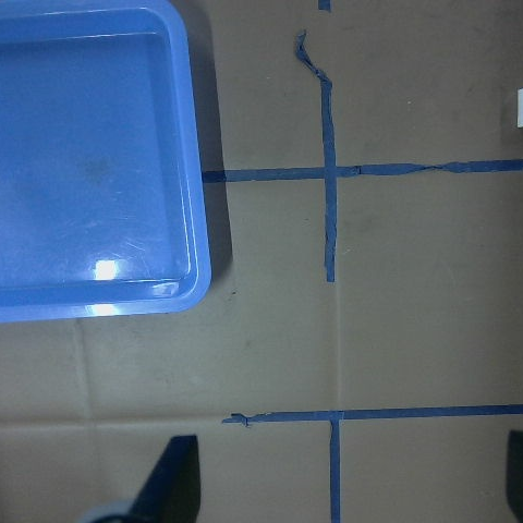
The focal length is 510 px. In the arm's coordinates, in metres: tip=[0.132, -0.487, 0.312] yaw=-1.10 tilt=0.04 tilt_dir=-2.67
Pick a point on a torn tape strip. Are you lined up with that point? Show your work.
Torn tape strip: at (326, 86)
Going straight down, the gripper lands at: (326, 273)
Gap right in the picture: about 0.002 m
Gap up in the picture: about 0.165 m
Picture right, in the arm's axes = (cos(yaw), sin(yaw)) = (cos(-1.10), sin(-1.10)) = (0.454, -0.891)
Picture up, in the arm's axes = (-sin(yaw), cos(yaw)) = (0.891, 0.454)
Move = gap right * picture right + gap up * picture up = 0.002 * (0.454, -0.891) + 0.165 * (0.891, 0.454) = (0.148, 0.073) m
Goal = tip + move = (0.132, -0.487) + (0.148, 0.073) = (0.280, -0.414) m
Length of the move = sqrt(0.148^2 + 0.073^2) = 0.165 m
Lined up (within 0.02 m)? 0.165 >= 0.02, so no
